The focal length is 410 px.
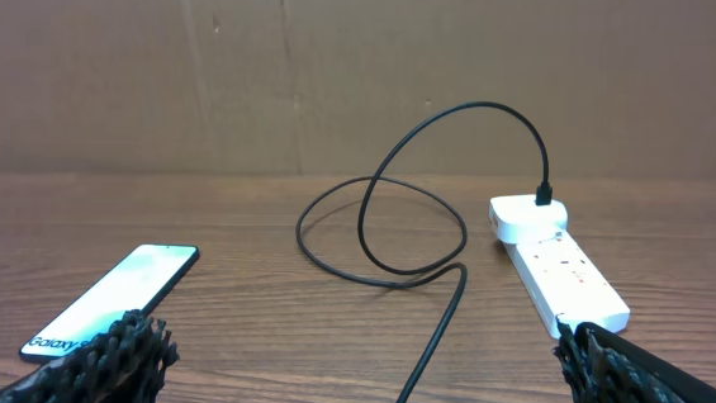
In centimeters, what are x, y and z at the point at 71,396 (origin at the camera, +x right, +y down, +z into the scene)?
(-4.6, 3.1, 6.7)

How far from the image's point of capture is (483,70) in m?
0.540

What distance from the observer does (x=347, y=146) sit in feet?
2.024

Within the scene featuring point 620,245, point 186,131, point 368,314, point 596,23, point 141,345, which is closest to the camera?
point 141,345

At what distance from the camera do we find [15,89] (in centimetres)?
65.2

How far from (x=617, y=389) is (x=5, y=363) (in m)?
0.433

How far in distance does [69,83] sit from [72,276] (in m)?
0.356

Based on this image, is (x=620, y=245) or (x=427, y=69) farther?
(x=427, y=69)

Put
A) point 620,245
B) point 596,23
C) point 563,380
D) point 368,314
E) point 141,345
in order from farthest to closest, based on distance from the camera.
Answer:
point 596,23
point 620,245
point 368,314
point 563,380
point 141,345

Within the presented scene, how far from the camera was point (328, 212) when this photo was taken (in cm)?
53.1

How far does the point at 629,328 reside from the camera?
32.6 centimetres

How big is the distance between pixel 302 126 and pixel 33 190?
0.434 meters

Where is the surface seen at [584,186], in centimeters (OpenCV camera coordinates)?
(31.4, -2.0, 55.6)

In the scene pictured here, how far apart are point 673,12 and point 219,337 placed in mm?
619

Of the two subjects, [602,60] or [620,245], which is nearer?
[620,245]

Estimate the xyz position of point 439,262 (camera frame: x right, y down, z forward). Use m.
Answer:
(0.082, 0.062, 0.415)

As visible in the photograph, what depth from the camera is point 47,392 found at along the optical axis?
6.4cm

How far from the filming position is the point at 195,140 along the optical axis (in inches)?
25.50

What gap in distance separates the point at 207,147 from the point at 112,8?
0.742 ft

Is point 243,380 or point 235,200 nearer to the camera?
point 243,380

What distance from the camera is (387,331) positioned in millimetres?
343

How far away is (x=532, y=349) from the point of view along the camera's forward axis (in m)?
0.315

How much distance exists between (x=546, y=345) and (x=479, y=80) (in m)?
0.359
